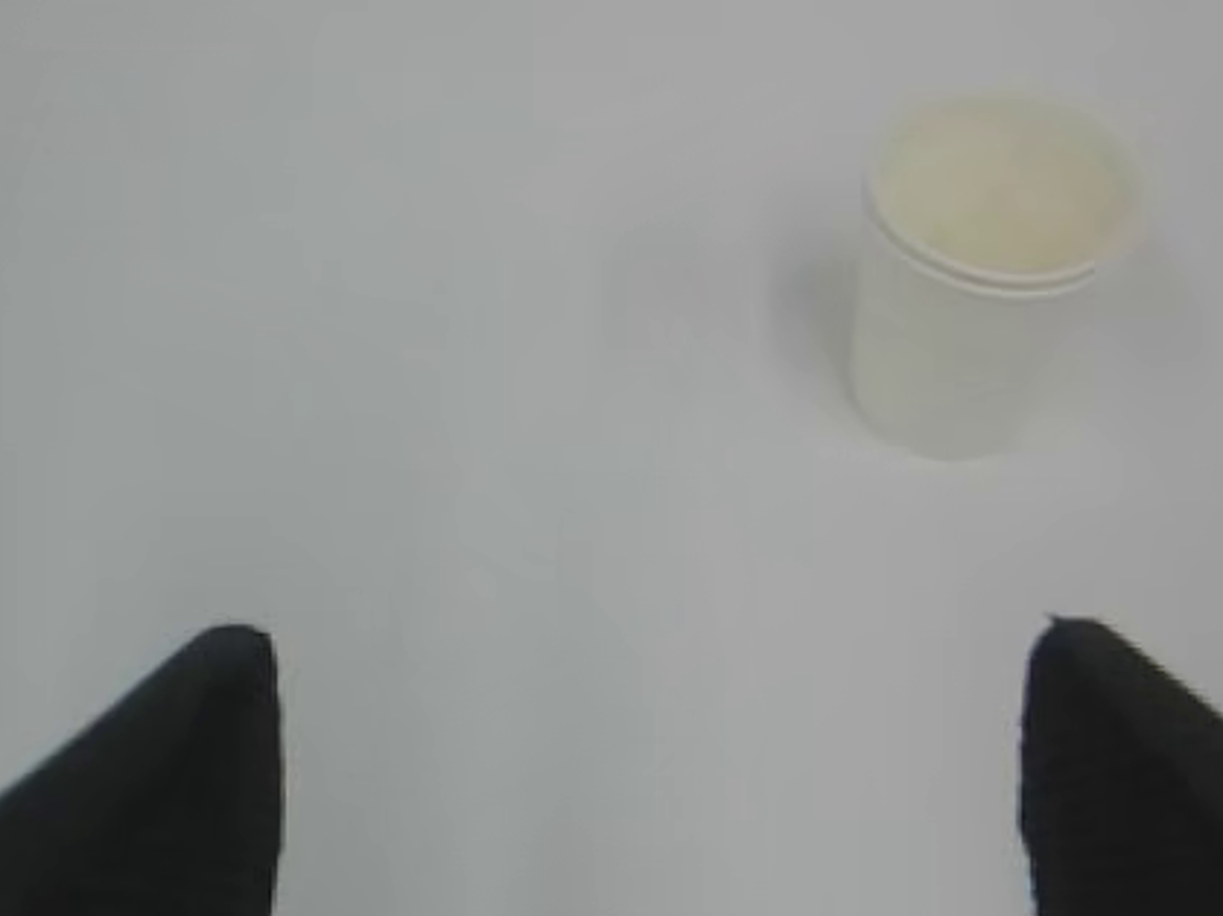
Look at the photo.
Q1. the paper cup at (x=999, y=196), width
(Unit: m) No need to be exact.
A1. 0.06 m

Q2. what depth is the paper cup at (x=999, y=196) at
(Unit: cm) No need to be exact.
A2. 41 cm

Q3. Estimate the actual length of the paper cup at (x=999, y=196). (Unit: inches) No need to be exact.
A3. 4 in

